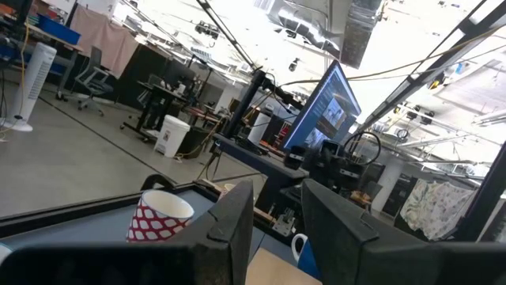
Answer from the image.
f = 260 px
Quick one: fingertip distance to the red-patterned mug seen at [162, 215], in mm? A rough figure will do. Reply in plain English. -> approx 294 mm
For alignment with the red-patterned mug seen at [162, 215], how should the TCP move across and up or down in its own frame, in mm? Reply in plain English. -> The gripper should go 140 mm left and 158 mm down.
